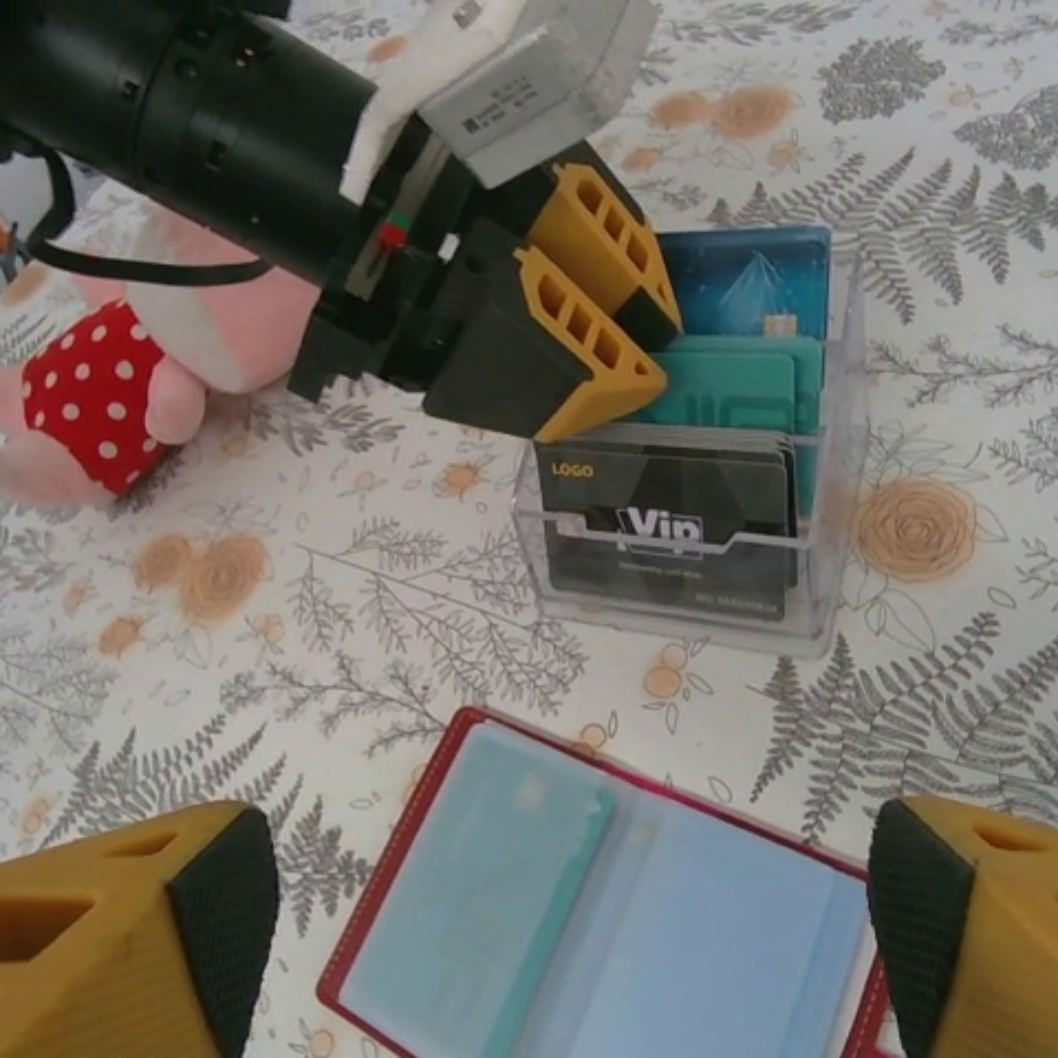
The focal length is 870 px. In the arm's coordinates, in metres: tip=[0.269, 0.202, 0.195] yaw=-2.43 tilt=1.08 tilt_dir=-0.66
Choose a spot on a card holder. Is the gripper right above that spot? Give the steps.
Card holder: at (558, 909)
Going straight down, the gripper lands at: (797, 996)
Offset right in the image ≈ -0.068 m
Offset up in the image ≈ 0.025 m
Image right, in the arm's axes = (cos(yaw), sin(yaw)) = (cos(-2.43), sin(-2.43)) = (-0.757, -0.653)
Image up, in the arm's axes = (-sin(yaw), cos(yaw)) = (0.653, -0.757)
Move = offset right × image right + offset up × image up = -0.068 × (-0.757, -0.653) + 0.025 × (0.653, -0.757) = (0.068, 0.025) m
Target = tip + move = (0.269, 0.202) + (0.068, 0.025) = (0.337, 0.227) m
Length of the move = √(0.068² + 0.025²) = 0.072 m
Lined up (within 0.02 m)? 0.072 ≥ 0.02, so no
